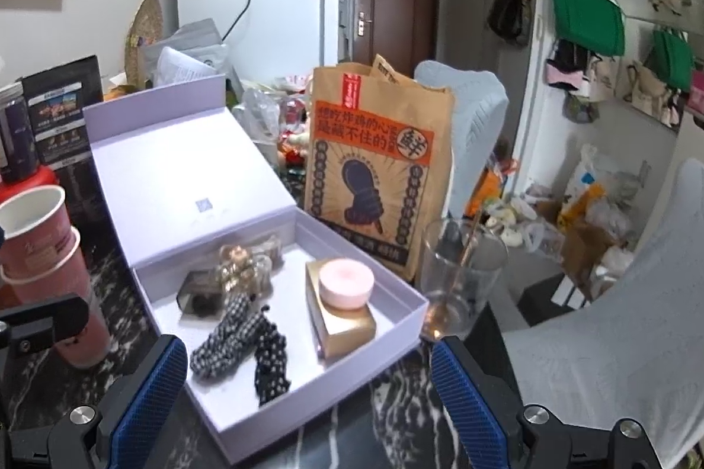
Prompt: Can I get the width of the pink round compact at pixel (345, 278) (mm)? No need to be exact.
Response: I'd put it at 49 millimeters.

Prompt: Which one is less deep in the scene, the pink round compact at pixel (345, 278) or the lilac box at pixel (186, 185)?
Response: the pink round compact

